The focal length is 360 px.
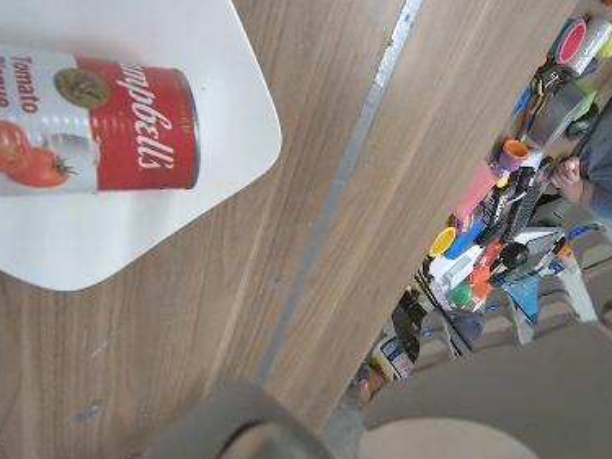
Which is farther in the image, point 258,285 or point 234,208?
point 258,285

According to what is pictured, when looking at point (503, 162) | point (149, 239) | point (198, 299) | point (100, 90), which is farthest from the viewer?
point (503, 162)

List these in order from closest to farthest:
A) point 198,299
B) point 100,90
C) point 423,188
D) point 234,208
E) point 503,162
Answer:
point 100,90 < point 234,208 < point 198,299 < point 423,188 < point 503,162

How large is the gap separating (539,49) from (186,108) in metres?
0.465

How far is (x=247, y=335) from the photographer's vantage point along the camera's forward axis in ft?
1.606

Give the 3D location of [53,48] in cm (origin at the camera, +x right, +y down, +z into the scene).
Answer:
(-13.0, -8.8, 23.5)

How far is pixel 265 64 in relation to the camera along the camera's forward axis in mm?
301

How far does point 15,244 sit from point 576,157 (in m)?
1.419

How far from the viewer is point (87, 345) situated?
376mm

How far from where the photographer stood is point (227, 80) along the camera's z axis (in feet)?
0.897

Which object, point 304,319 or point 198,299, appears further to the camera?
point 304,319

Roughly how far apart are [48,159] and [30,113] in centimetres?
1.8

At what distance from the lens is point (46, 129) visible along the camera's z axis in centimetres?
19.1

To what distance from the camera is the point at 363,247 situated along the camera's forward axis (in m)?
0.504

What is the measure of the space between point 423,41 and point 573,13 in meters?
0.571

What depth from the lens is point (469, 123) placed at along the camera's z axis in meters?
0.463

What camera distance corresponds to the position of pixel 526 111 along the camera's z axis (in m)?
0.764

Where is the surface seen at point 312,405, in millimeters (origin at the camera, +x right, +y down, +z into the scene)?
(17, 337, 742)

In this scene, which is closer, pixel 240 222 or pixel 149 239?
pixel 149 239

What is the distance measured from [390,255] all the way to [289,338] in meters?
0.192

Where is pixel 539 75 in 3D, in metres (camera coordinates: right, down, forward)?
(0.480, -0.293, 0.683)

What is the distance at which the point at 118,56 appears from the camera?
24.8 centimetres

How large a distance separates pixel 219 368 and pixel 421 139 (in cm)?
37.6
